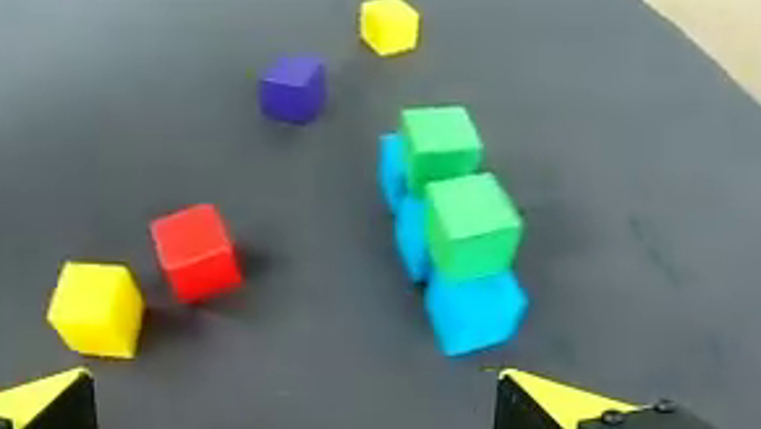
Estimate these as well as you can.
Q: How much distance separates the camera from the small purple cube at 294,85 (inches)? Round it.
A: Approx. 13 inches.
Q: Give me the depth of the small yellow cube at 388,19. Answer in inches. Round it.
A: Approx. 15 inches.
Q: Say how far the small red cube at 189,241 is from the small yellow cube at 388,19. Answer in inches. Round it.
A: Approx. 9 inches.
